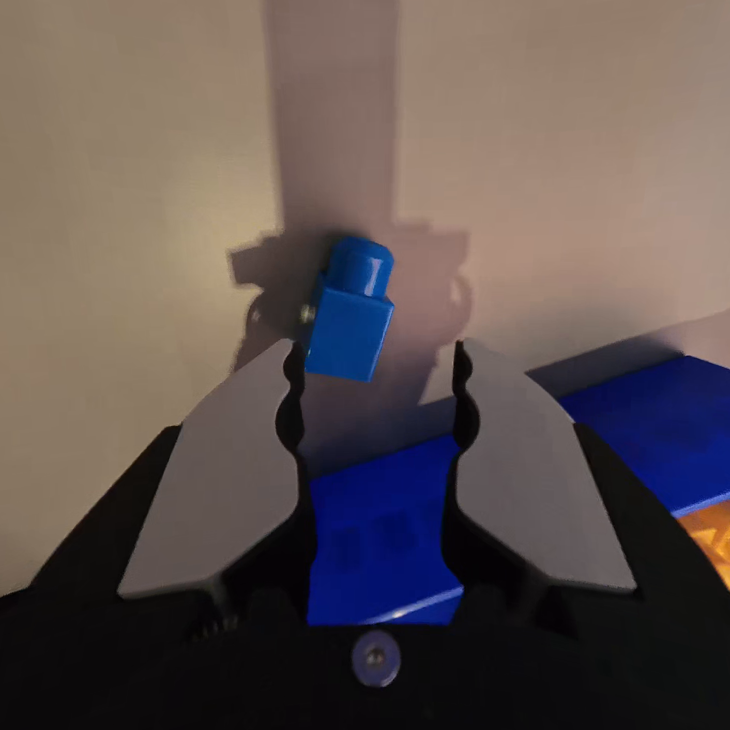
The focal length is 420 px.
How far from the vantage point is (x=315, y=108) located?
16.8 cm

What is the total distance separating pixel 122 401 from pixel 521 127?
0.224 metres

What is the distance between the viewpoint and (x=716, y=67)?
0.603ft

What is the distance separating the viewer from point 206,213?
17.8 cm

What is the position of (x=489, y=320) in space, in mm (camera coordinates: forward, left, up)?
(220, -68, 24)

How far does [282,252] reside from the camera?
18.9 cm

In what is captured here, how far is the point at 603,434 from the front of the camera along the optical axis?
0.202m

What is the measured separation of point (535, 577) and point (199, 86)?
190mm

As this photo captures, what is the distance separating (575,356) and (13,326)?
0.278 meters

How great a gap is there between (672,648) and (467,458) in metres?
0.040

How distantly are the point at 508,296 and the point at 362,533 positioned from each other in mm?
139

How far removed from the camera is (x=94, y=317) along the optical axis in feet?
0.619

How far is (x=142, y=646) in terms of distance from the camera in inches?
2.20

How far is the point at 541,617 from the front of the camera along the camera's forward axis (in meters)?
0.063

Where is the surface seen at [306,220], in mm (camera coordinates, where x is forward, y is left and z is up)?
(185, 25, 64)

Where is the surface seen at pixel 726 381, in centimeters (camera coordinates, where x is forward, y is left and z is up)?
(21.2, -19.3, -0.9)

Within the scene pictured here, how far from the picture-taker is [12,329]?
185 mm
